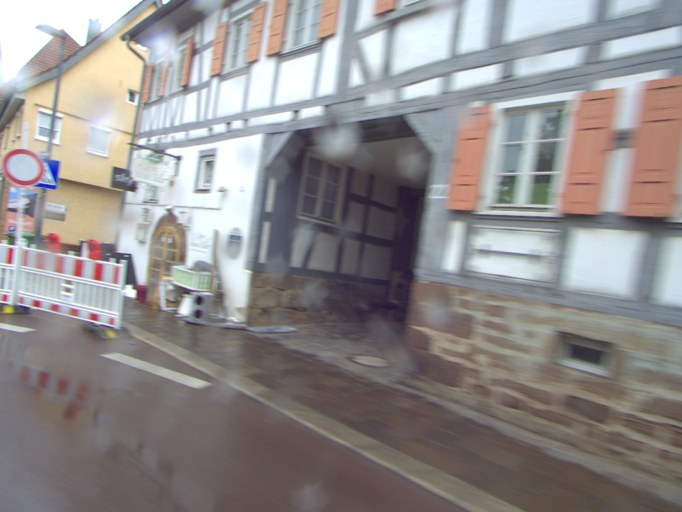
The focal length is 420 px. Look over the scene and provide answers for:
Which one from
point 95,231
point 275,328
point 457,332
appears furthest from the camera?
point 95,231

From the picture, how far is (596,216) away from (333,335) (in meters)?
5.08

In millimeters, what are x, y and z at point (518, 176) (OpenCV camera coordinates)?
(2031, -867, 4926)

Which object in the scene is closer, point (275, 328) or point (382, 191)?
point (275, 328)

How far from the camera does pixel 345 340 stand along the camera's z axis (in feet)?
25.7

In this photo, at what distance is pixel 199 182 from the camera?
9.55 m

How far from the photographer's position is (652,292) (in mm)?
3904

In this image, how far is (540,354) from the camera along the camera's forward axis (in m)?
4.46

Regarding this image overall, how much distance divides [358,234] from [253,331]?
3396 mm

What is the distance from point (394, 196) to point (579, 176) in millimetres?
6267

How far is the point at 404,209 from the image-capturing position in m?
10.6

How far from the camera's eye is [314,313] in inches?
350

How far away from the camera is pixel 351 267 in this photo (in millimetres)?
9587

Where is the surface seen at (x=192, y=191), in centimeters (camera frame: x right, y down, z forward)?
(-343, -142, 965)

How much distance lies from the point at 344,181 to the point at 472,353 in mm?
5370

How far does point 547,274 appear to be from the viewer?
14.8ft

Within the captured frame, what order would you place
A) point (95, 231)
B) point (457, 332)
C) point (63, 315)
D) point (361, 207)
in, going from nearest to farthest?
point (457, 332) → point (63, 315) → point (361, 207) → point (95, 231)

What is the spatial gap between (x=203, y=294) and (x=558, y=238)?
594 cm

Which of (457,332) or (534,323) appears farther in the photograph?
(457,332)

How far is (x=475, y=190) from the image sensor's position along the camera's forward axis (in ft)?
16.6

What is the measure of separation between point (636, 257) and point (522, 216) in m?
1.12

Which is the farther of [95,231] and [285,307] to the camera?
[95,231]

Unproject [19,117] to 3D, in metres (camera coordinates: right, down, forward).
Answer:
(-13.47, -5.55, 17.30)
